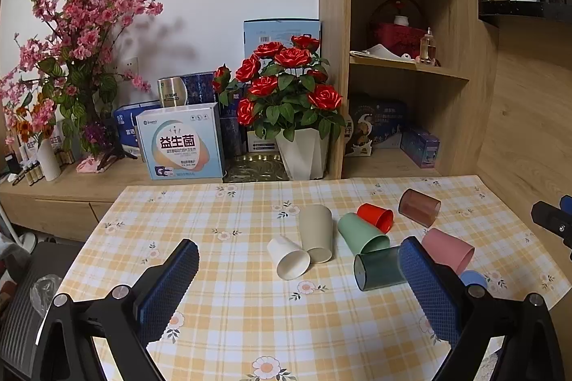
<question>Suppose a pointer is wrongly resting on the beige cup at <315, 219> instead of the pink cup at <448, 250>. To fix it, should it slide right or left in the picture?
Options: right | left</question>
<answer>right</answer>
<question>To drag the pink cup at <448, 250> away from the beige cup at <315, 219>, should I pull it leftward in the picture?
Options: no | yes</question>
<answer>no</answer>
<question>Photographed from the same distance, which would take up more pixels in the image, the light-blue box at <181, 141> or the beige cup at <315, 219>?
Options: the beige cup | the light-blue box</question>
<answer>the light-blue box</answer>
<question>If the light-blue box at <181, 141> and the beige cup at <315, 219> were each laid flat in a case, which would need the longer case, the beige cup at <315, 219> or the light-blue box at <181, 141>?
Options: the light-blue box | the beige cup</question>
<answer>the light-blue box</answer>
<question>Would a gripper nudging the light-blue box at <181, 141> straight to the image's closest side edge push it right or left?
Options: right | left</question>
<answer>left</answer>
